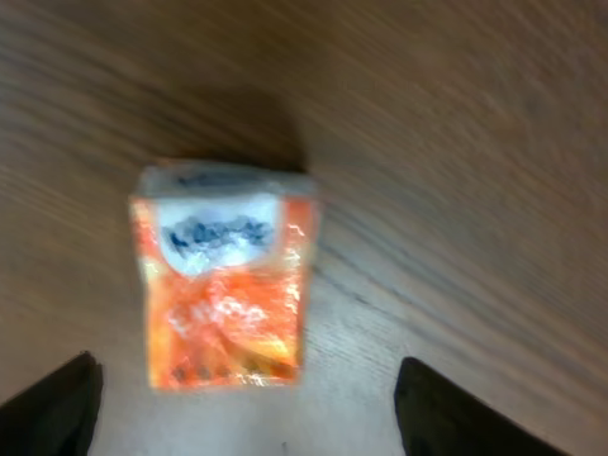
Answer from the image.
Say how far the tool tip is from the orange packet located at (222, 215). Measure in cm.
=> about 4.5 cm
